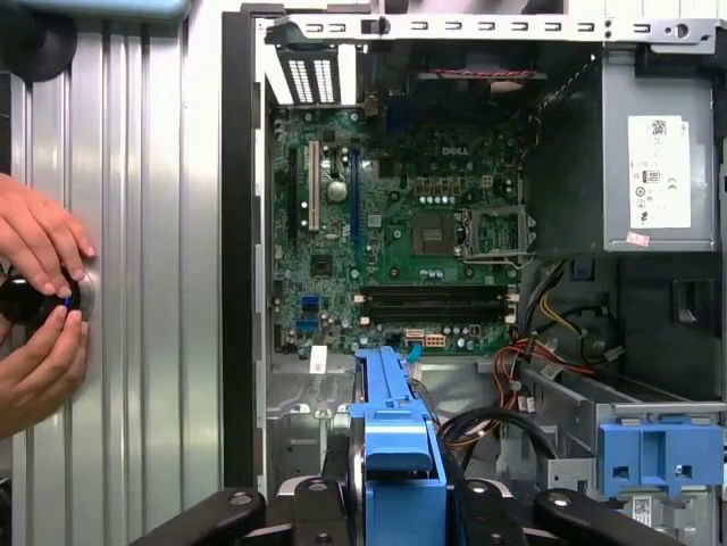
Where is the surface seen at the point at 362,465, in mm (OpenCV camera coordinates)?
(0, 50, 121)

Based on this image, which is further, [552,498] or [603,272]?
[603,272]

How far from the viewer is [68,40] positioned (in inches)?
17.78

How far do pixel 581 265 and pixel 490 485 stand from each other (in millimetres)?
401

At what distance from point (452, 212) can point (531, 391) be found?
0.185m

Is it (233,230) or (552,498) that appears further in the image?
(233,230)

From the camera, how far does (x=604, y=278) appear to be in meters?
0.457

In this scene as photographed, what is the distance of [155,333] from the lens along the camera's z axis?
462 mm

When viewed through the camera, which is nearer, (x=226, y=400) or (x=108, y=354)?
(x=226, y=400)

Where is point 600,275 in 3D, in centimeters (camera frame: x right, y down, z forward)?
(24.3, -0.3, 45.7)

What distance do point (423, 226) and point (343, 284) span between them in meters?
0.097

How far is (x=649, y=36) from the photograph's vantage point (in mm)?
294

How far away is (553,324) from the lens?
1.490ft

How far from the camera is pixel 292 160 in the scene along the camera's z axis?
1.432 feet

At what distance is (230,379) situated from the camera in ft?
0.946

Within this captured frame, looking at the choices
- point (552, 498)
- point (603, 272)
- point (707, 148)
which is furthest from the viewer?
point (603, 272)

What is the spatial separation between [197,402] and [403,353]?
0.220 metres

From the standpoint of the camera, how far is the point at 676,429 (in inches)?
11.66

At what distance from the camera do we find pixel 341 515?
94mm

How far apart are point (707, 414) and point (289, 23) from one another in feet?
1.267

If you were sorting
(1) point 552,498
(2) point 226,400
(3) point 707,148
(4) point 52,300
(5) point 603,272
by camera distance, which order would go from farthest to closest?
(5) point 603,272
(4) point 52,300
(3) point 707,148
(2) point 226,400
(1) point 552,498

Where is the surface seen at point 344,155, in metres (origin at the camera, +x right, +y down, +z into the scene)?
(-0.018, -0.120, 0.435)

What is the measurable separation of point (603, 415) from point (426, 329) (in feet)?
0.583
